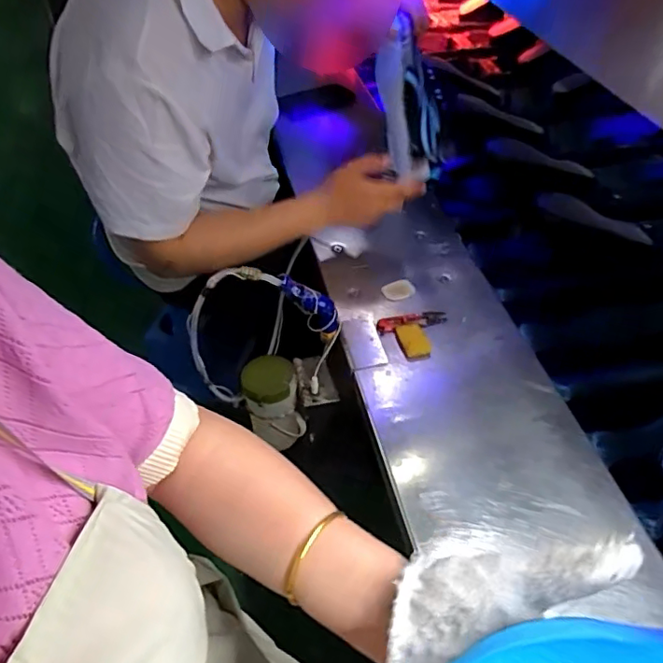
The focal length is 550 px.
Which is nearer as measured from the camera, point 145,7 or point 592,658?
point 592,658

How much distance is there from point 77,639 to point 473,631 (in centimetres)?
18.7

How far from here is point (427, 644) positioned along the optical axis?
0.933 ft

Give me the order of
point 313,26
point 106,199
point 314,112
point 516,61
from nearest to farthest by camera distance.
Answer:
point 106,199
point 313,26
point 314,112
point 516,61

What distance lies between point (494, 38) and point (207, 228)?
123.9 centimetres

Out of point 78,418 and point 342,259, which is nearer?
point 78,418

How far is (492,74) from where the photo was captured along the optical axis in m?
1.457

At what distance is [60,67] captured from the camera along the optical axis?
0.636 meters

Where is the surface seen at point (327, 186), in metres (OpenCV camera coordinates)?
(-0.006, -0.203, 0.768)

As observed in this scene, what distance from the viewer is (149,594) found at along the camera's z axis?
0.814ft

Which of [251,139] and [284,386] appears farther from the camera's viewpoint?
[251,139]

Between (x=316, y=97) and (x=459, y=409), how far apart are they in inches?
35.35

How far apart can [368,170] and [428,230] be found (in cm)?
17.6

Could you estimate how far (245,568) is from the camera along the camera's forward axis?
354 millimetres

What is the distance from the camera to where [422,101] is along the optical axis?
33.71 inches

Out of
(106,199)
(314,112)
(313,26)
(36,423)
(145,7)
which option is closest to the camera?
(36,423)

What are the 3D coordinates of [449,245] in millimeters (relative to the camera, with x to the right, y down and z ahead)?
(192, -140, 891)

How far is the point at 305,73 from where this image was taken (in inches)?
52.68

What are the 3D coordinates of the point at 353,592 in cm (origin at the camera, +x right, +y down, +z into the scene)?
(1.3, 15.2, 31.9)

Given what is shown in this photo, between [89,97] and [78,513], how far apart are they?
55.9 cm

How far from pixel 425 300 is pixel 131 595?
2.029 ft

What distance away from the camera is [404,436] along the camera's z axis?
0.646 metres

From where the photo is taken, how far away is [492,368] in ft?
2.345
